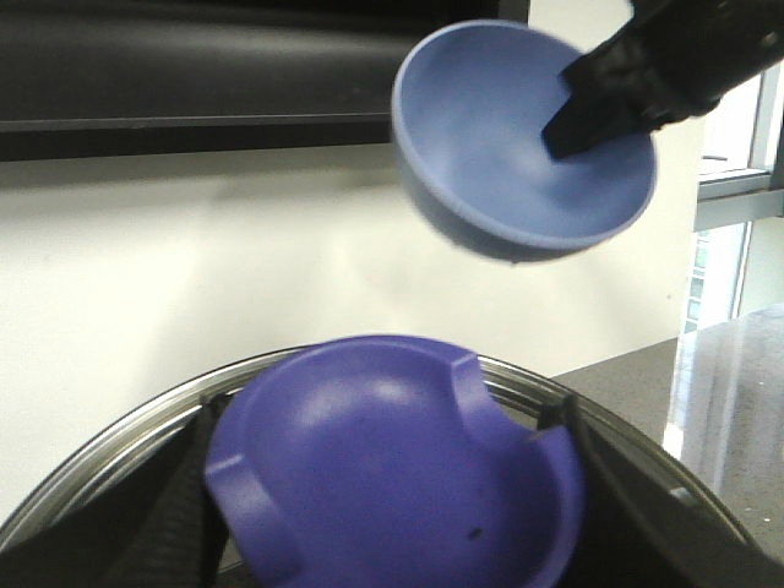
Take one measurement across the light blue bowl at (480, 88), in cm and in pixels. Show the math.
Actual size ≈ 13.7 cm
Edges: (423, 40), (594, 244)
Apparent size = √((594 - 423)² + (244 - 40)²) = 266 px
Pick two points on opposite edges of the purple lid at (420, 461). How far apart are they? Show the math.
Actual size ≈ 5.8 cm
Edges: (207, 461), (577, 461)
Apparent size = 577 - 207 = 370 px
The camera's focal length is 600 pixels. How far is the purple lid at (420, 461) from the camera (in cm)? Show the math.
Depth = focal length × actual size / apparent size = 600 × 5.8 / 370 = 9.4 cm
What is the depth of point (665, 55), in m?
0.291
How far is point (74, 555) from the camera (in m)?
0.066
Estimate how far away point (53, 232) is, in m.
0.416
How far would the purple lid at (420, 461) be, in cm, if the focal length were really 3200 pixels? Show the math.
Depth = focal length × actual size / apparent size = 3200 × 5.8 / 370 = 50.2 cm
